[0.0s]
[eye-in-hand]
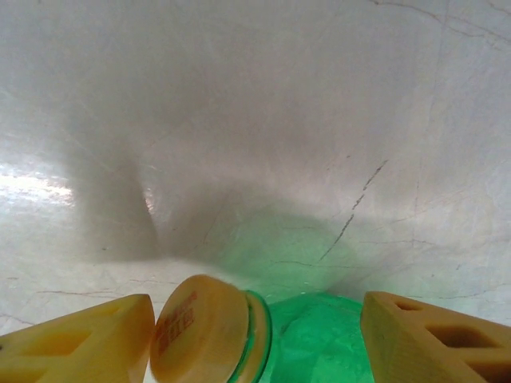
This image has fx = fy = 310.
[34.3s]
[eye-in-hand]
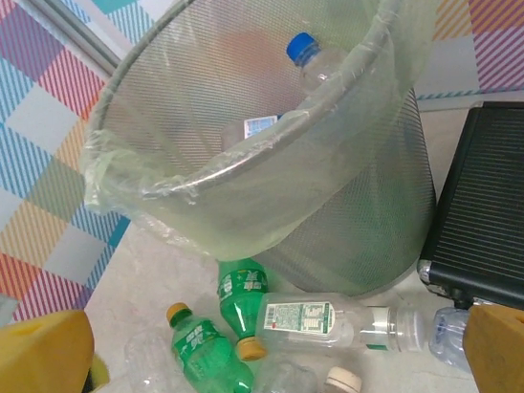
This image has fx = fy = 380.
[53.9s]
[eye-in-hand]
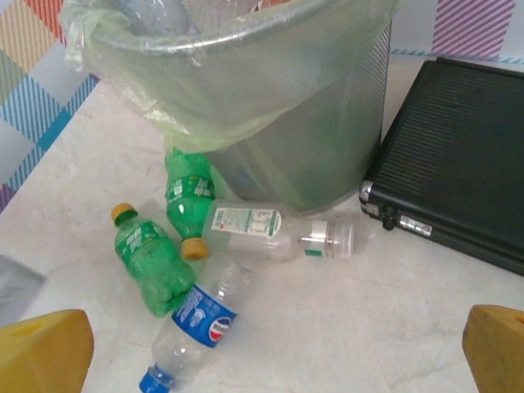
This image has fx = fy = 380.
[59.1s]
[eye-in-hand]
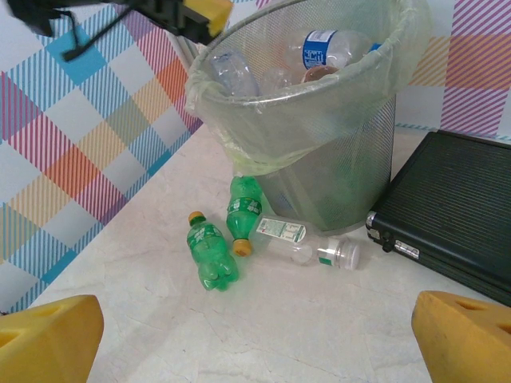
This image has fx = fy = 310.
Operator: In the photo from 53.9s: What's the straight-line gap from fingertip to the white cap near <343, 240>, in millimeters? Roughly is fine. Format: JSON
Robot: {"estimate_mm": 297}
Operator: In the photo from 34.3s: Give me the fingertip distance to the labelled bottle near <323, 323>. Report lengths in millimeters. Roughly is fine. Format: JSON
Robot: {"estimate_mm": 289}
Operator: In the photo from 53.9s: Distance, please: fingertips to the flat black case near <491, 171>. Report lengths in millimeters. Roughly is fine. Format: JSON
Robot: {"estimate_mm": 342}
